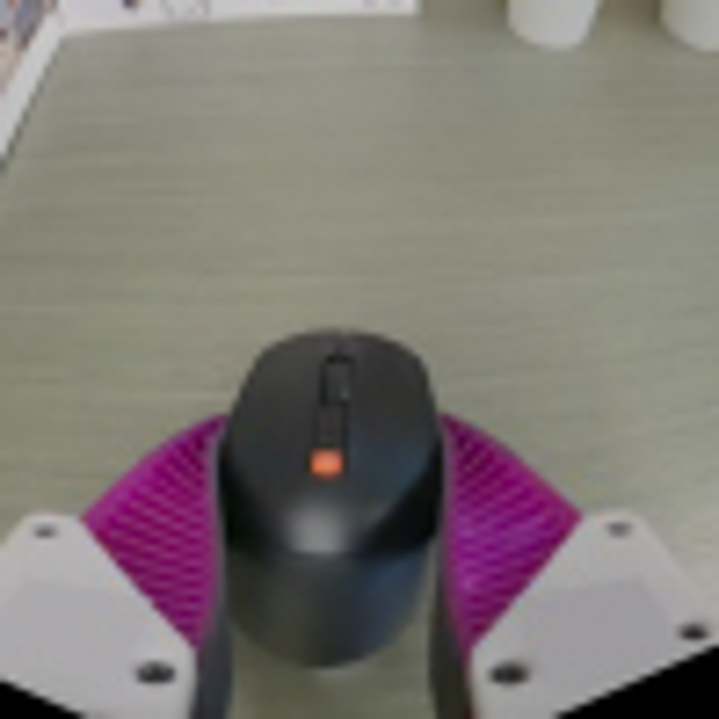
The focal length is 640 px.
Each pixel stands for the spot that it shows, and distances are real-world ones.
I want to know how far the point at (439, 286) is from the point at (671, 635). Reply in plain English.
The vector from the point at (439, 286) to the point at (671, 635) has a length of 17.9 centimeters.
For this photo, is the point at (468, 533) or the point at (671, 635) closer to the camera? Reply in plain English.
Looking at the point at (468, 533) and the point at (671, 635), the camera sits closer to the point at (671, 635).
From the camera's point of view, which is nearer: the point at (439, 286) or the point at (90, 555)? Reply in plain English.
Weighing the point at (439, 286) against the point at (90, 555) for camera distance, the nearer is the point at (90, 555).
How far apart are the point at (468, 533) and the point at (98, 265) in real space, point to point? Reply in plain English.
The point at (468, 533) and the point at (98, 265) sit about 19.6 centimeters from each other.
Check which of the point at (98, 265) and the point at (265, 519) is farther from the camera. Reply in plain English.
Comparing the point at (265, 519) and the point at (98, 265), the more distant object is the point at (98, 265).
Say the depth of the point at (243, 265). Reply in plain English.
The depth of the point at (243, 265) is 24.7 centimeters.
